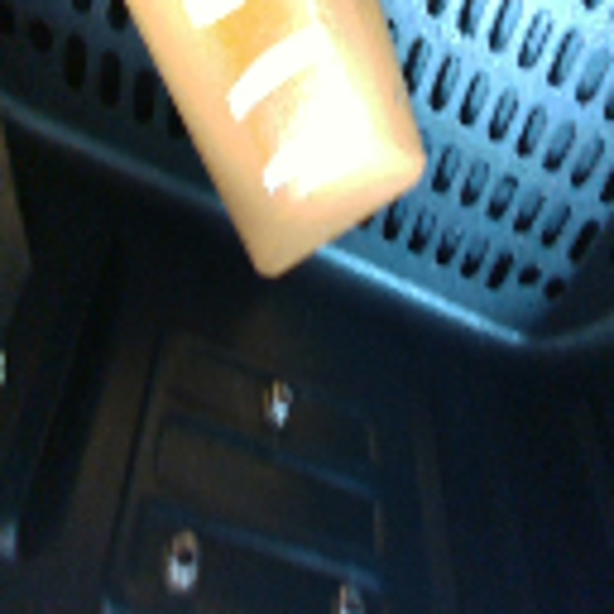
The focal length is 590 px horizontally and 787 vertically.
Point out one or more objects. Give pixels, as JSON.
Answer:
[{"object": "golden-orange bread", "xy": [275, 122]}, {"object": "perforated basket floor", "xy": [491, 170]}]

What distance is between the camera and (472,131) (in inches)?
8.48
